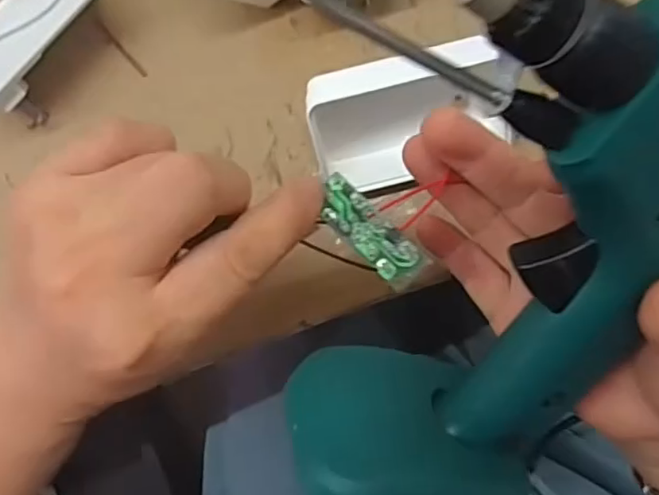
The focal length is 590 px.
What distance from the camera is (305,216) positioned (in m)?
0.188

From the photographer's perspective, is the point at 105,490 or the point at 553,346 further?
the point at 105,490

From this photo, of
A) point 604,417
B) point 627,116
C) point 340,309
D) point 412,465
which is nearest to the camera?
point 627,116

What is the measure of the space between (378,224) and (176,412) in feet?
1.250

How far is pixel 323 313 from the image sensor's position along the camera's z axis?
295 millimetres

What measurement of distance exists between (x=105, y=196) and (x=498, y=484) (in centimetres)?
16.6

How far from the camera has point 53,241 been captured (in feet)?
0.541

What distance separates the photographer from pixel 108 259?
0.520ft

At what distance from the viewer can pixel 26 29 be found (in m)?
0.272

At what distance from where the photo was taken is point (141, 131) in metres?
0.190

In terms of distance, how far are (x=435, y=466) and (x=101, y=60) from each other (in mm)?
263

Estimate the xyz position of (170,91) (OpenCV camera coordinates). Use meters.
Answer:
(-0.085, -0.083, 0.315)

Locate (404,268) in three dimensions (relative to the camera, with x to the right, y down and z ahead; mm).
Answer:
(25, 7, 201)

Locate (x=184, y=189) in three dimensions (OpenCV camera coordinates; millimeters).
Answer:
(-39, -16, 161)

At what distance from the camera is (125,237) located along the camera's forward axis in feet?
0.518

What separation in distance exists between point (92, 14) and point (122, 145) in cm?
17.4

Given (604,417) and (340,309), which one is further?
(340,309)

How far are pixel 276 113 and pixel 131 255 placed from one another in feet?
0.550

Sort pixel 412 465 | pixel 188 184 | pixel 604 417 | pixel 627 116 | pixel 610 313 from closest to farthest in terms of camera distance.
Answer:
pixel 627 116 → pixel 188 184 → pixel 610 313 → pixel 412 465 → pixel 604 417

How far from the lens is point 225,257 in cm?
17.4

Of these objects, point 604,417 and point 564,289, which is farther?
point 604,417

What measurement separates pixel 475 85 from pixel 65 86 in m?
0.257

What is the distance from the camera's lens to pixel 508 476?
0.215m
